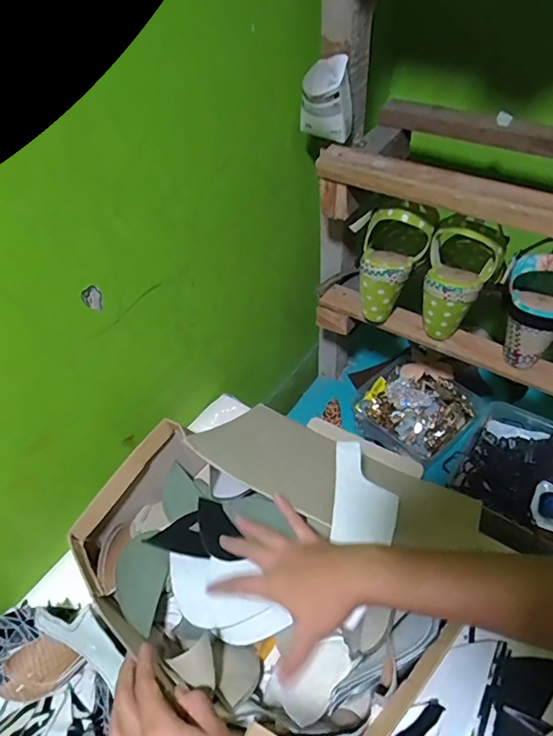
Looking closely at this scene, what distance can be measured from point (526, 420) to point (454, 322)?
0.289m

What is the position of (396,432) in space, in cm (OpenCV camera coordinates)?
(18.4, 10.0, 75.8)

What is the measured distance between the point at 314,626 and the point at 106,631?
183 mm

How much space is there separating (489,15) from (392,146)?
0.375 meters

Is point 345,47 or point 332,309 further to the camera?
point 332,309

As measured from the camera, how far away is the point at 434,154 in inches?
33.16

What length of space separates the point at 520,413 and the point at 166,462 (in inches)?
21.71

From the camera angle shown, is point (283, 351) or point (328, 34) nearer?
point (328, 34)

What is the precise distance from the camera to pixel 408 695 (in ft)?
1.269

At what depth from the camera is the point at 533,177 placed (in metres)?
0.751

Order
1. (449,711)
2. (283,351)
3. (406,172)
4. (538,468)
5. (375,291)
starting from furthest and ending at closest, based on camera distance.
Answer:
(283,351) → (538,468) → (375,291) → (406,172) → (449,711)

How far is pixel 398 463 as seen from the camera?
640 mm

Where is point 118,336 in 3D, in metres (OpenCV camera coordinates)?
(-0.164, -0.033, 0.514)

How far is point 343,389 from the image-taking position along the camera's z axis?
927mm

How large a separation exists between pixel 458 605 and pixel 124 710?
260 millimetres

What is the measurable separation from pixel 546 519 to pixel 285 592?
417 millimetres

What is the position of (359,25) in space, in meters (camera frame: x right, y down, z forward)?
(0.090, -0.371, 0.534)

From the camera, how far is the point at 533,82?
2.855 feet

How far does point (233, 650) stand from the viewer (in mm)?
469

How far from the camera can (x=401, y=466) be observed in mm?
638

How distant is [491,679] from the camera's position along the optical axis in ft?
1.530

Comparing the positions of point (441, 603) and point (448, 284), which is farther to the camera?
point (448, 284)

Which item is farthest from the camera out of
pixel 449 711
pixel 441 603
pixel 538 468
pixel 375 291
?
pixel 538 468
